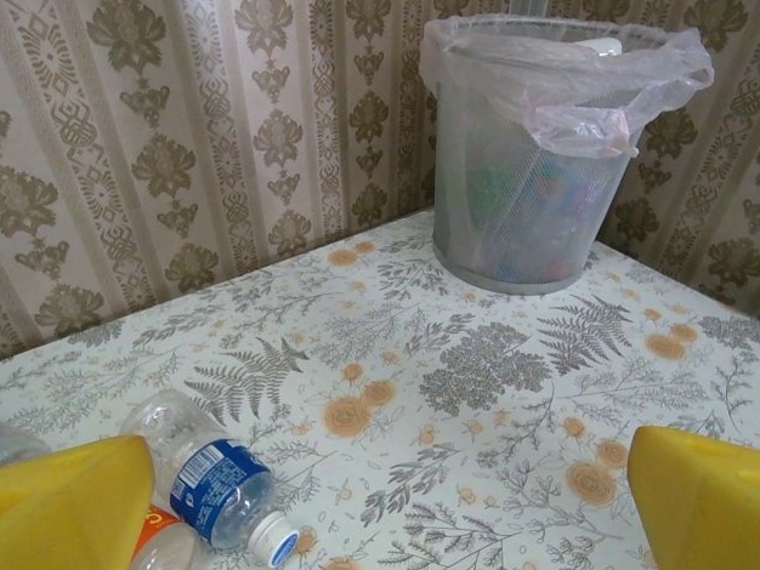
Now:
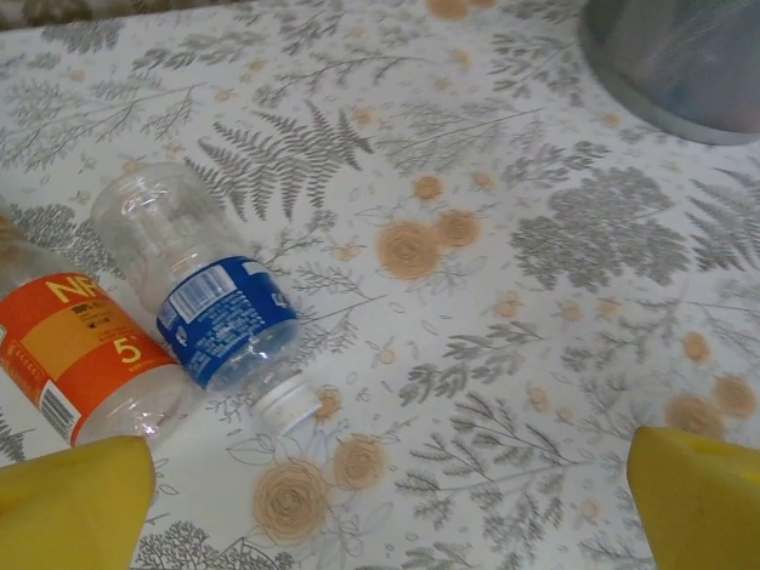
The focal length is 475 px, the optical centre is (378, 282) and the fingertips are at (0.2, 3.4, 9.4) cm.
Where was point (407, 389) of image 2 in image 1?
[366, 514]
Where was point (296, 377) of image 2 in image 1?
[277, 513]
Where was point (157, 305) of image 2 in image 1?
[169, 486]
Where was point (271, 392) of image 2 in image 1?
[258, 526]
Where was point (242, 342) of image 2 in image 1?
[232, 491]
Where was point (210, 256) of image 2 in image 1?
[203, 442]
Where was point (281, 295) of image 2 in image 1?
[257, 458]
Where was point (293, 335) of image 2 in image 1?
[269, 484]
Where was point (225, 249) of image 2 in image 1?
[213, 436]
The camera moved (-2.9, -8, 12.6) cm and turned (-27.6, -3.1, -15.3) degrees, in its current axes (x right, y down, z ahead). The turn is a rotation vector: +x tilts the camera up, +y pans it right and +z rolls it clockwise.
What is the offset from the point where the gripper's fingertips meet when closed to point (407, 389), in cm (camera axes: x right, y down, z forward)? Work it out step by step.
In image 1: (366, 514)
Lens distortion: small
Corrected for the turn = (366, 514) rotated by (27.6, 3.1, 15.3) degrees = (366, 265)
Shift in y = 265 - 389 = -124 px
Pixels from centre = 265 - 282 = -17 px
Depth = (focal length × move down - pixels from centre × move ahead) / shift = (475 × (-8) - (-17) × 12.6) / (-124) = (-3800 - (-214.2)) / (-124) = -3585.8 / (-124) = 28.9 cm
Right of the camera = (x - centre x) × depth / focal length = (407 - 378) × 28.9 / 475 = 1.8 cm
Down from the camera = (y - centre y) × depth / focal length = (389 - 282) × 28.9 / 475 = 6.5 cm
From the fingertips = (right, down, depth) - fingertips = (1.8, 6.5, 28.9) - (0.2, 3.4, 9.4) = (1.6, 3.1, 19.5) cm
Between the fingers? no
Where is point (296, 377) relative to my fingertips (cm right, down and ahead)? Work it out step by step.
In image 1: (277, 513)
Lens distortion: small
Corrected for the turn = (277, 513) rotated by (27.6, 3.1, 15.3) degrees = (289, 242)
Shift in y = 242 - 377 = -135 px
Pixels from centre = 242 - 282 = -40 px
Depth = (focal length × move down - pixels from centre × move ahead) / shift = (475 × (-8) - (-40) × 12.6) / (-135) = (-3800 - (-504)) / (-135) = -3296 / (-135) = 24.4 cm
Right of the camera = (x - centre x) × depth / focal length = (296 - 378) × 24.4 / 475 = -4.2 cm
Down from the camera = (y - centre y) × depth / focal length = (377 - 282) × 24.4 / 475 = 4.9 cm
From the fingertips = (right, down, depth) - fingertips = (-4.2, 4.9, 24.4) - (0.2, 3.4, 9.4) = (-4.4, 1.5, 15.0) cm
Between the fingers? no
